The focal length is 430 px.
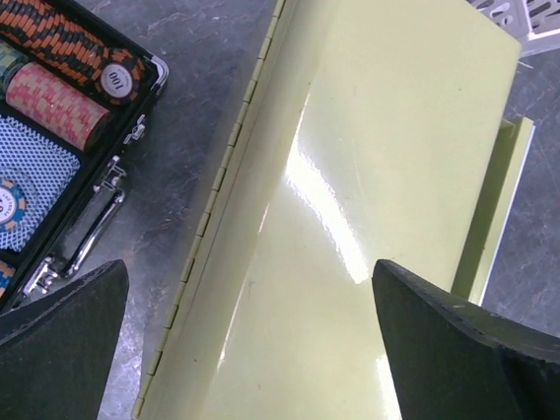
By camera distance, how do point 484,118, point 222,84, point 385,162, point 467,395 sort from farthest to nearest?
point 222,84
point 484,118
point 385,162
point 467,395

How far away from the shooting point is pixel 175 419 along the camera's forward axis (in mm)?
191

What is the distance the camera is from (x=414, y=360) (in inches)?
4.47

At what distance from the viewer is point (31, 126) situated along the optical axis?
329 millimetres

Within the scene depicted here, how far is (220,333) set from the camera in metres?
0.196

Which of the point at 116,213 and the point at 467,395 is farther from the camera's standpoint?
the point at 116,213

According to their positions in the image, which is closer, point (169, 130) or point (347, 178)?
point (347, 178)

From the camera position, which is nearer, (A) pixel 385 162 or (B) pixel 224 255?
(B) pixel 224 255

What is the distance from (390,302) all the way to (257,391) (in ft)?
0.337

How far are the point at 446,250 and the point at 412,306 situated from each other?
0.502 ft

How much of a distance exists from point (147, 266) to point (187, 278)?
0.177 meters

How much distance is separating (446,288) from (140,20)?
1.095ft

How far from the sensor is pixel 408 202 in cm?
23.9

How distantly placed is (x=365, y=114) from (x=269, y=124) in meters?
0.051

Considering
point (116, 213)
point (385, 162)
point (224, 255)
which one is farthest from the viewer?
point (116, 213)

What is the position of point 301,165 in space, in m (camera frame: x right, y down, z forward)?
(0.010, -0.022, 0.209)

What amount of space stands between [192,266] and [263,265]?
0.039m

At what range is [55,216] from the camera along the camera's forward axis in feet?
1.047

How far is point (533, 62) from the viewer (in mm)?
502

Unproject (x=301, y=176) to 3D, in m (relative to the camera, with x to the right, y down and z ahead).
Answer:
(0.010, -0.016, 0.209)

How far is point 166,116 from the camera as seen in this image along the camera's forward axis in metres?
0.383

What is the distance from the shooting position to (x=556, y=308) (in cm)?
50.9

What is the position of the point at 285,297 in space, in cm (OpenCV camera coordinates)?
(0.2, 4.3, 20.8)
